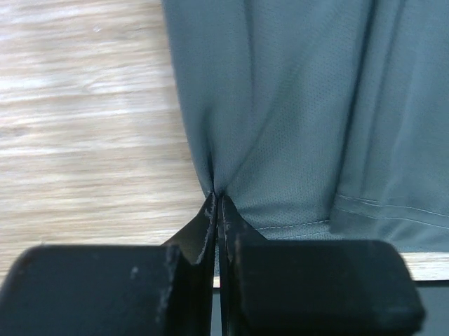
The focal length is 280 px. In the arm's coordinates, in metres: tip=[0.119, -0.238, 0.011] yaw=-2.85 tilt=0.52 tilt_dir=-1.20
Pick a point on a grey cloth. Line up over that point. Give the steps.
Grey cloth: at (313, 101)
Spot straight below the gripper: (219, 201)
Offset right in the image ≈ 0.044 m
Offset up in the image ≈ 0.055 m
Image right, in the arm's axes = (cos(yaw), sin(yaw)) = (cos(-2.85), sin(-2.85)) = (-0.958, -0.287)
Image up, in the arm's axes = (-sin(yaw), cos(yaw)) = (0.287, -0.958)
Move = offset right × image right + offset up × image up = 0.044 × (-0.958, -0.287) + 0.055 × (0.287, -0.958) = (-0.026, -0.065) m
Goal = tip + move = (0.119, -0.238) + (-0.026, -0.065) = (0.093, -0.303) m
Length of the move = √((-0.026)² + (-0.065)²) = 0.070 m
Lined up already (within 0.02 m)? 0.070 ≥ 0.02, so no
